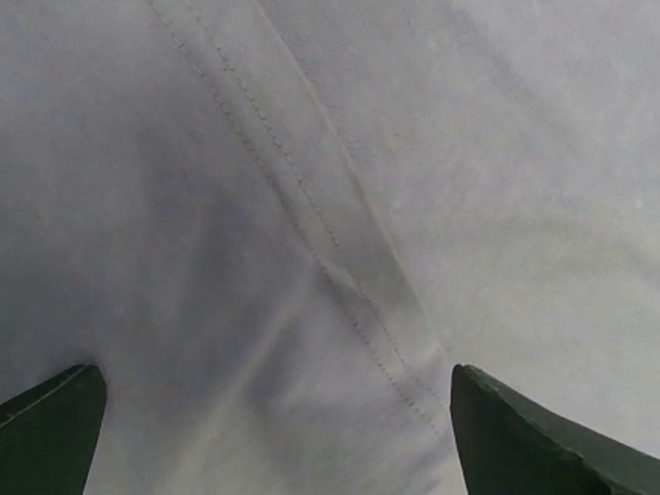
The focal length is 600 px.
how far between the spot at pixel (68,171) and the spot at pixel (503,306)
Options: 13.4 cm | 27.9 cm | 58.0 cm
13.4 cm
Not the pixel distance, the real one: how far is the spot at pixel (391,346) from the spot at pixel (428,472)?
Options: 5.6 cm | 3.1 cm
5.6 cm
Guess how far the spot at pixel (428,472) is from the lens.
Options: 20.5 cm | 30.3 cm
20.5 cm
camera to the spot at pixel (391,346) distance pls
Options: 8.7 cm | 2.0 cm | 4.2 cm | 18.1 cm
18.1 cm
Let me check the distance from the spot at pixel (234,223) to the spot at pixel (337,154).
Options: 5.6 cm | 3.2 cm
3.2 cm
